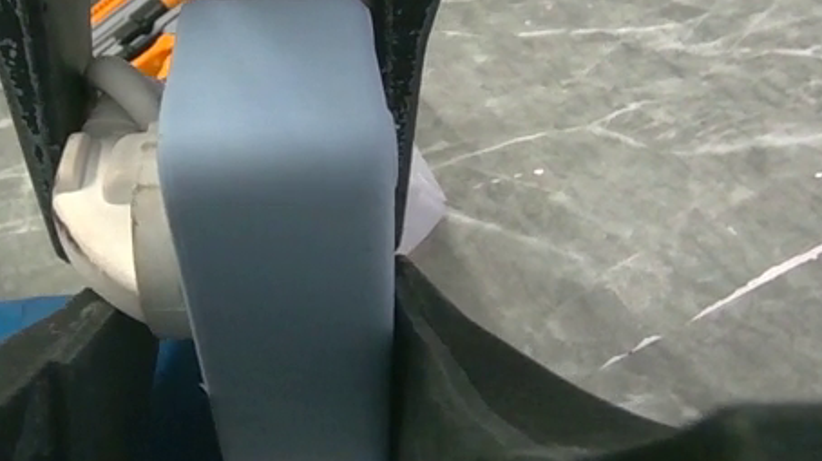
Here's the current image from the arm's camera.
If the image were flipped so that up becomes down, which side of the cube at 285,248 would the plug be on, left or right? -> Left.
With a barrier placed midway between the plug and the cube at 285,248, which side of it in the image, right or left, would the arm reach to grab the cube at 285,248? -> Right.
